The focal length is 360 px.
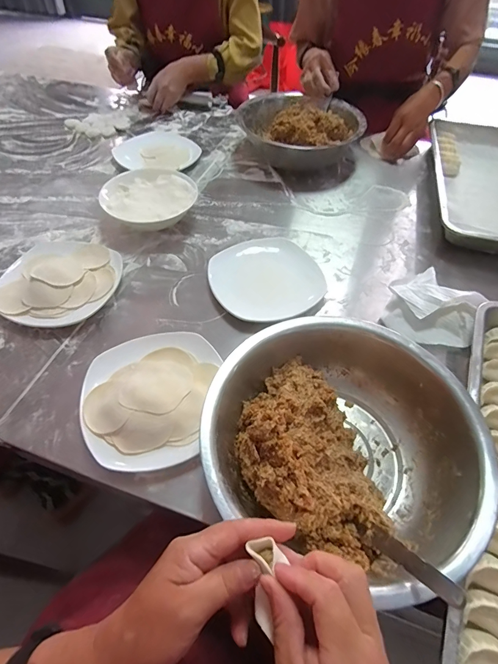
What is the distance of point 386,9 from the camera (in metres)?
0.81

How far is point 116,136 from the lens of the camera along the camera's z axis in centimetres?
88.5

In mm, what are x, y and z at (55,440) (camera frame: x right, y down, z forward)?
(-232, 130, 429)

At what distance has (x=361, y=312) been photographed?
1.827ft

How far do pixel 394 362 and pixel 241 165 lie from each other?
23.39 inches

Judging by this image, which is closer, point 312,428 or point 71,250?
point 312,428

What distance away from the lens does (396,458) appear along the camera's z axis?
1.389ft

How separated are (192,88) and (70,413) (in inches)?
35.22

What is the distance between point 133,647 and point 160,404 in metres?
0.23

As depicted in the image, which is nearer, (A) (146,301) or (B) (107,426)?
(B) (107,426)

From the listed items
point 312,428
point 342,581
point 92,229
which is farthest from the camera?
point 92,229

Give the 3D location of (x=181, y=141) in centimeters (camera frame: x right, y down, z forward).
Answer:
(-16.0, -45.1, 85.1)

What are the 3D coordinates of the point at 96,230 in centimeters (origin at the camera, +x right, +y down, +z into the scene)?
(-28.2, -18.7, 66.4)

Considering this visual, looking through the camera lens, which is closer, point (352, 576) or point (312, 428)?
point (352, 576)

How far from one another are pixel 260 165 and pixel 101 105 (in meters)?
0.55

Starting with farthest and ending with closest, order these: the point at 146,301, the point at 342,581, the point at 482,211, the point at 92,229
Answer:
1. the point at 482,211
2. the point at 92,229
3. the point at 146,301
4. the point at 342,581

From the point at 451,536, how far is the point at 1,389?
1.761 ft

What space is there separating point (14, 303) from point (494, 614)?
671mm

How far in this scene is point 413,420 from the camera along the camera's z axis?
433 millimetres

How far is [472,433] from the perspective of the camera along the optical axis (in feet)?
1.20

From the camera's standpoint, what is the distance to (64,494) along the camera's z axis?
0.78 m

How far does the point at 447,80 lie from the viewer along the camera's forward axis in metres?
0.80

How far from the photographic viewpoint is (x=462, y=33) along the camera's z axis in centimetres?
80.7
